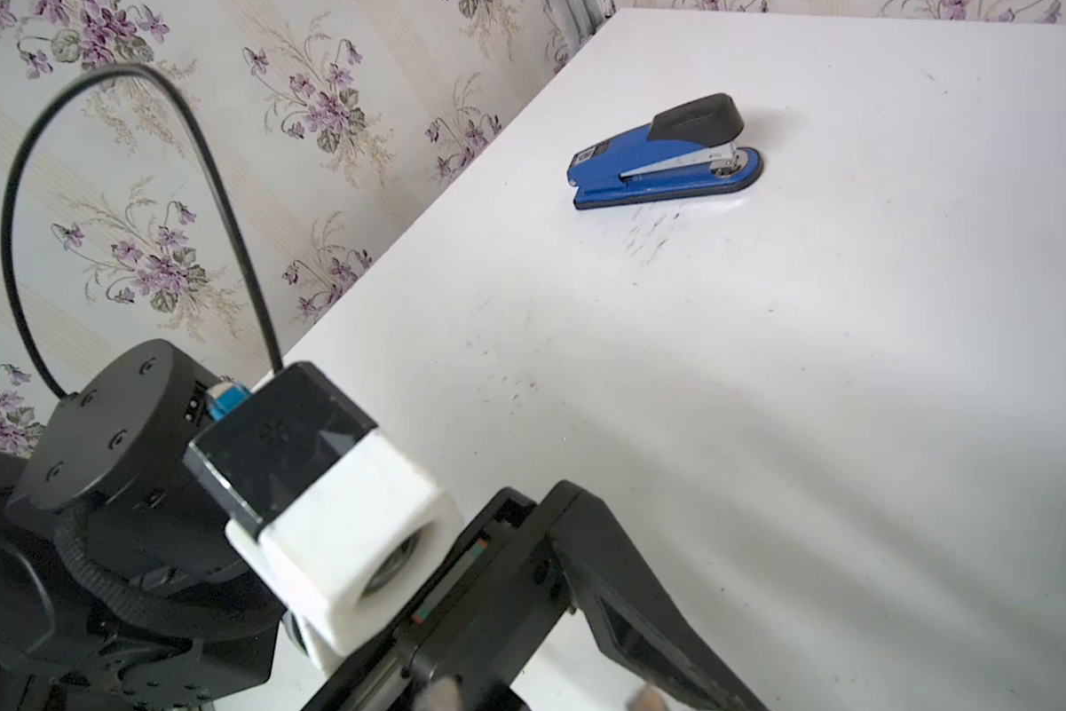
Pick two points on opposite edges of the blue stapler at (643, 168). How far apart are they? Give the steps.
Physical span ≈ 13.4 cm
Opposite edges: (577, 191), (736, 138)
Span in the image = sqrt((736 - 577)^2 + (191 - 138)^2) = 168 px
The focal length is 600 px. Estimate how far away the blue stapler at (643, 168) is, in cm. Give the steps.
Distance = focal length * physical span / span in the image = 600 * 13.4 / 168 = 47.9 cm
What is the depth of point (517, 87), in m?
0.759
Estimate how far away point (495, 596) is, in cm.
17.4
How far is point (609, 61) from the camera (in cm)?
64.4
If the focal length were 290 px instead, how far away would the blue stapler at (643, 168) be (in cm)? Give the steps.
Distance = focal length * physical span / span in the image = 290 * 13.4 / 168 = 23.1 cm
